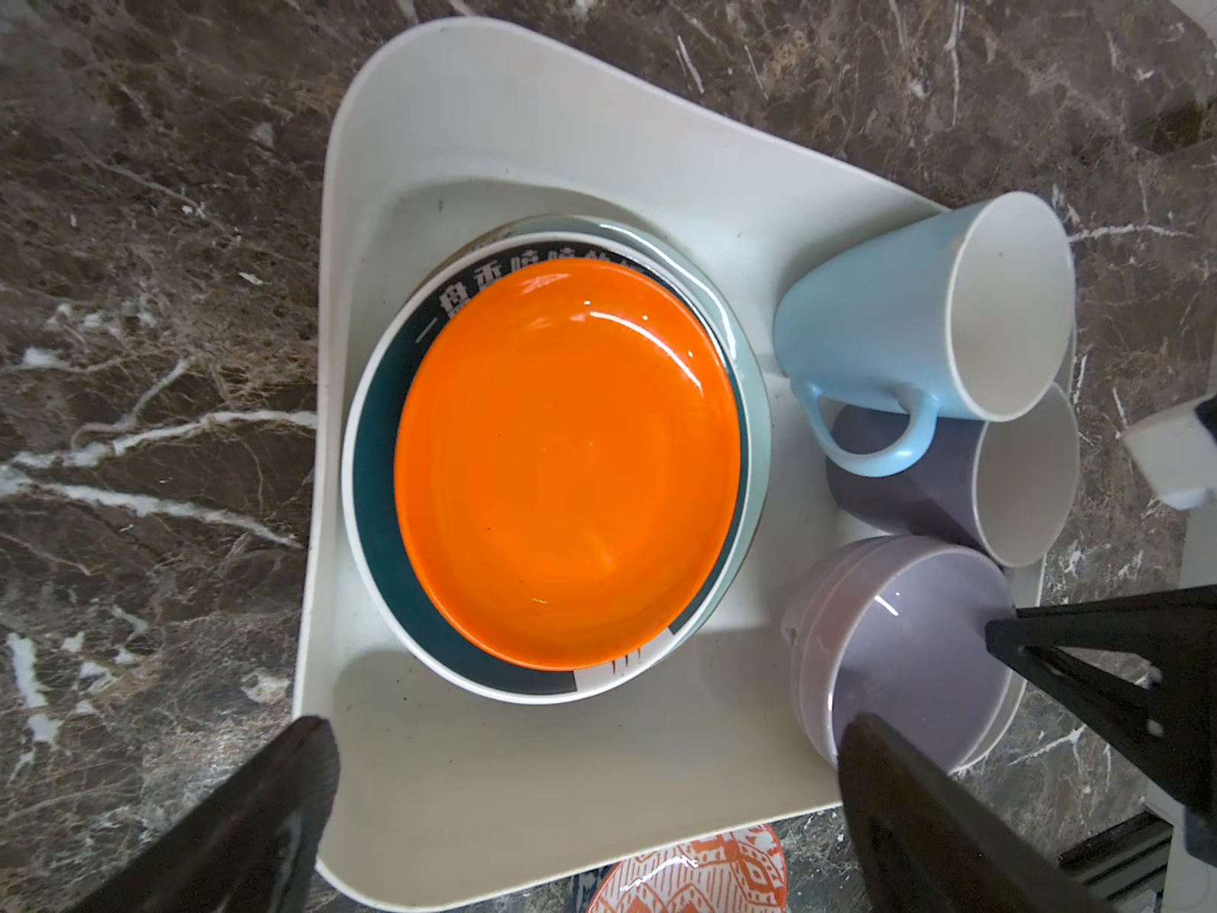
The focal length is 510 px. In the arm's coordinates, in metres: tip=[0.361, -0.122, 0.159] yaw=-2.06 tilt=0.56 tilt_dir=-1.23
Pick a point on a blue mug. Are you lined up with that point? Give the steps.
Blue mug: at (928, 325)
Where the gripper would land: (471, 589)
Error right in the image: about 0.164 m
Error up in the image: about 0.091 m
Image right, in the arm's axes = (cos(yaw), sin(yaw)) = (cos(-2.06), sin(-2.06)) = (-0.470, -0.883)
Image up, in the arm's axes = (-sin(yaw), cos(yaw)) = (0.883, -0.470)
Move = error right * image right + error up * image up = 0.164 * (-0.470, -0.883) + 0.091 * (0.883, -0.470) = (0.003, -0.188) m
Target = tip + move = (0.361, -0.122) + (0.003, -0.188) = (0.364, -0.310) m
Distance to move = sqrt(0.003^2 + (-0.188)^2) = 0.188 m
Lined up (within 0.02 m)? 0.188 >= 0.02, so no
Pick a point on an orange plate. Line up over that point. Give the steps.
Orange plate: at (568, 461)
Where the gripper would land: (471, 589)
Error right in the image: about 0.043 m
Error up in the image: about 0.041 m
Image right, in the arm's axes = (cos(yaw), sin(yaw)) = (cos(-2.06), sin(-2.06)) = (-0.470, -0.883)
Image up, in the arm's axes = (-sin(yaw), cos(yaw)) = (0.883, -0.470)
Move = error right * image right + error up * image up = 0.043 * (-0.470, -0.883) + 0.041 * (0.883, -0.470) = (0.016, -0.057) m
Target = tip + move = (0.361, -0.122) + (0.016, -0.057) = (0.377, -0.179) m
Distance to move = sqrt(0.016^2 + (-0.057)^2) = 0.059 m
Lined up before moving (within 0.02 m)? 0.059 >= 0.02, so no
